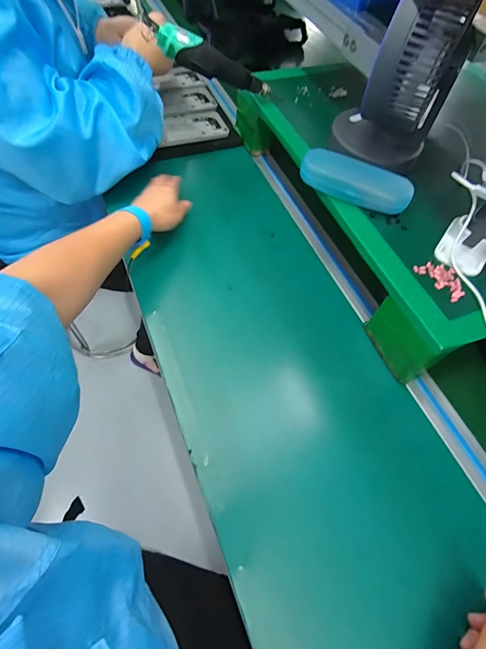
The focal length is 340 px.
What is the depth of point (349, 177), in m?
0.455
